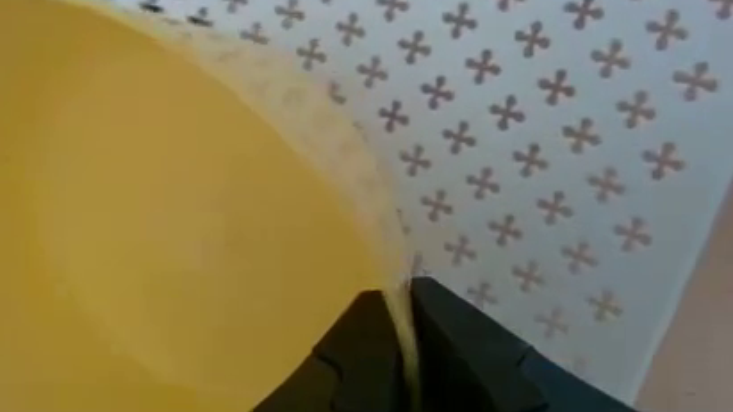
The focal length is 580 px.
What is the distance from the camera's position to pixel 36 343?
5.37 inches

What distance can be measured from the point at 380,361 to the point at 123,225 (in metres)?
0.094

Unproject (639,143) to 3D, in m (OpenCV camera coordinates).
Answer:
(0.055, -0.013, 0.118)

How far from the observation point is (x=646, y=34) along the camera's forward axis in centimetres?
11.5

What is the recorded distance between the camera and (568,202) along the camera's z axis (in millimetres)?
123

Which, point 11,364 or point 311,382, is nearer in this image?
point 311,382

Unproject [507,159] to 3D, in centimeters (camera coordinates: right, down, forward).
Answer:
(3.0, -1.0, 12.6)

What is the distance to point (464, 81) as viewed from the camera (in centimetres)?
12.7

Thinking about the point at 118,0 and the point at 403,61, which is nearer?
the point at 403,61

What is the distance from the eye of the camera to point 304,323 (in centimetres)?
13.8

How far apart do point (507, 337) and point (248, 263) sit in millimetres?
77

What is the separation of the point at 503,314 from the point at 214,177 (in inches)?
2.88

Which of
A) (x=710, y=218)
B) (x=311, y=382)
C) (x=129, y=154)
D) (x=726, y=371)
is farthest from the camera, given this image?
(x=726, y=371)

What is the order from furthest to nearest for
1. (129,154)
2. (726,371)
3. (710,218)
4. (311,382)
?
(726,371) → (129,154) → (710,218) → (311,382)

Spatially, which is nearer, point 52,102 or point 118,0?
point 52,102

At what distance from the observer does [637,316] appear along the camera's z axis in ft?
0.399

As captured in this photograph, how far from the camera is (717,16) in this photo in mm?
111

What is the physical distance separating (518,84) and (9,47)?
4.12 inches

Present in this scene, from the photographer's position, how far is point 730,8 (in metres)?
0.110

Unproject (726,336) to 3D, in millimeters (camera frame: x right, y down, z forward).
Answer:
(147, 53, 240)

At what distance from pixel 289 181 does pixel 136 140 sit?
3.8 centimetres

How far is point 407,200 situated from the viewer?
5.26 inches

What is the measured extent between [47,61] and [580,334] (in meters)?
0.128
